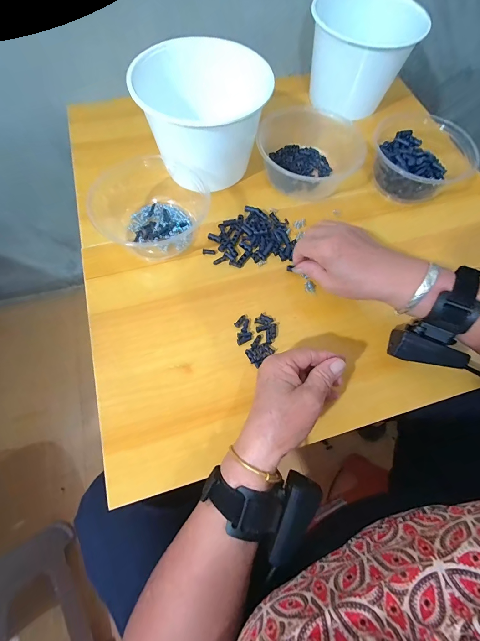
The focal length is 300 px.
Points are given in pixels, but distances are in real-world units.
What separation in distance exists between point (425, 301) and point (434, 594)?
0.213 m

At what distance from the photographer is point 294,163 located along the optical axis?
0.440m

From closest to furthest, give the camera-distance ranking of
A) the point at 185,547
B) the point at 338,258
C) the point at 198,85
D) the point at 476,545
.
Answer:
the point at 476,545, the point at 185,547, the point at 338,258, the point at 198,85

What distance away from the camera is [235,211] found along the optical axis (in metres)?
0.409

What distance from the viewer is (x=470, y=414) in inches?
14.88

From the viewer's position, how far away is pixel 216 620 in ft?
0.725

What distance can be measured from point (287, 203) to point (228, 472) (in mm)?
343

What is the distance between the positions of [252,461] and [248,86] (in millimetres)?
400

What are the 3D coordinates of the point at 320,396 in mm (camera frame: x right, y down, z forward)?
(67, 63, 252)

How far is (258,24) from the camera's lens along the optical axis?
1.501 ft

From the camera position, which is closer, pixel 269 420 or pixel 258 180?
pixel 269 420

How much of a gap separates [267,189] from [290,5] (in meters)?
0.265

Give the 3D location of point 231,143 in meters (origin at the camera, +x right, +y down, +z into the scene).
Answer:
(-0.010, -0.215, 0.368)

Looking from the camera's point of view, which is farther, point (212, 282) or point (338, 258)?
point (212, 282)

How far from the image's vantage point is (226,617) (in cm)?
22.6

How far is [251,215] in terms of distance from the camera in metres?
0.403

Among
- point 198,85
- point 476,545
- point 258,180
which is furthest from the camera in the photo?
point 258,180

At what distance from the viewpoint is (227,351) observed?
1.088 feet

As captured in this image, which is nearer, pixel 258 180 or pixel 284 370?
pixel 284 370

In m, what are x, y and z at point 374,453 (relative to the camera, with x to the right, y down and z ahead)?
(0.327, 0.323, 0.741)

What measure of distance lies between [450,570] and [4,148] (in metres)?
0.790

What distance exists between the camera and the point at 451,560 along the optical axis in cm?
18.2

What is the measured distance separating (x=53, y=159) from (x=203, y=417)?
57.2 cm
